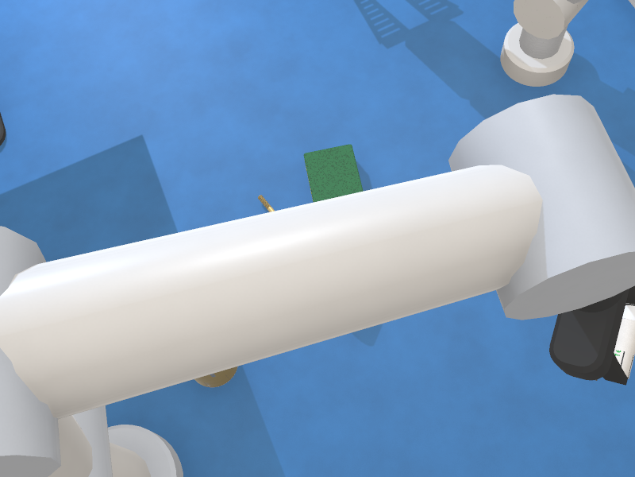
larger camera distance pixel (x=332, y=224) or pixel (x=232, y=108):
pixel (x=232, y=108)
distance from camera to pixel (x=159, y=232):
79.7 centimeters
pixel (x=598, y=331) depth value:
46.5 centimeters
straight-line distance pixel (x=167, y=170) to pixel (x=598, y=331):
54.7 centimeters
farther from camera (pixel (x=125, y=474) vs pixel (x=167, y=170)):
pixel (x=167, y=170)
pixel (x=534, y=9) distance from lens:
74.2 centimeters
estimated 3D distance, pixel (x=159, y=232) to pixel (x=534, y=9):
49.3 centimeters
